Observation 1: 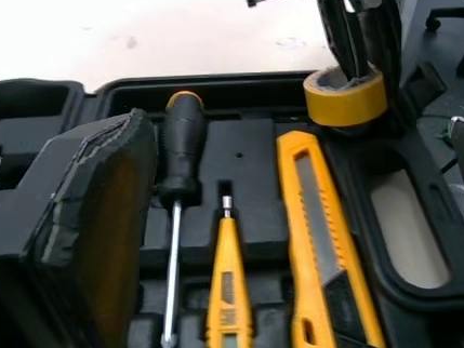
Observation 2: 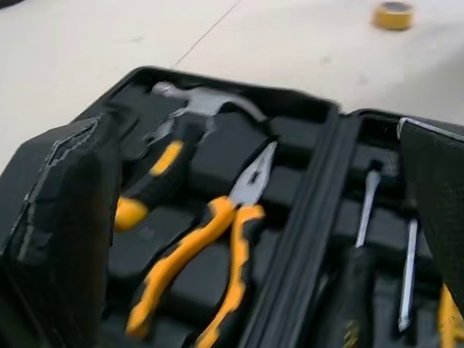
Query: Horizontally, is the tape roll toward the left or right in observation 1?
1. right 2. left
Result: 1
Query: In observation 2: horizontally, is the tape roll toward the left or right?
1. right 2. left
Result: 1
